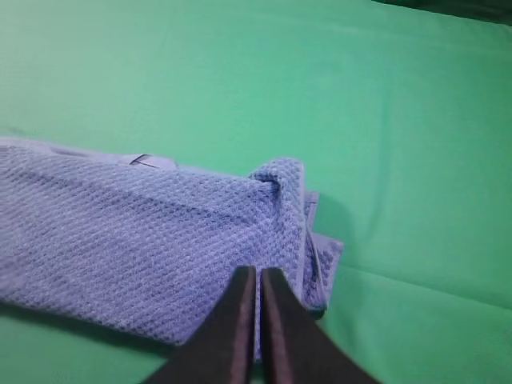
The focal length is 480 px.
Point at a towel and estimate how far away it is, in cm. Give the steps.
Pixel: (126, 243)
Endpoints: (160, 340), (173, 161)
Size in pixels = sqrt((173 - 160)^2 + (340 - 161)^2) = 179 px
Actual size ≈ 19.3 cm
Distance = focal length * actual size / size in pixels = 480 * 19.3 / 179 = 51.8 cm
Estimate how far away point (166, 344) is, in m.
0.48
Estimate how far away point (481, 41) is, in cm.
60.0
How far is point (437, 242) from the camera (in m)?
0.52
